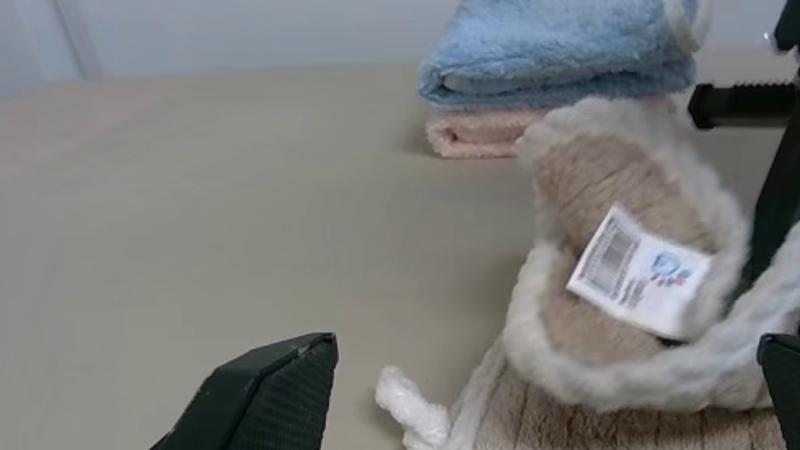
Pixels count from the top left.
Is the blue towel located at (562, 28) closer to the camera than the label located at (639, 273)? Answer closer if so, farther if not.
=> Farther
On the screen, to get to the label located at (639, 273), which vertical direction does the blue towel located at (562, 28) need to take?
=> Down
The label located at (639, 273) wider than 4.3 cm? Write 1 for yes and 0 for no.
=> 0
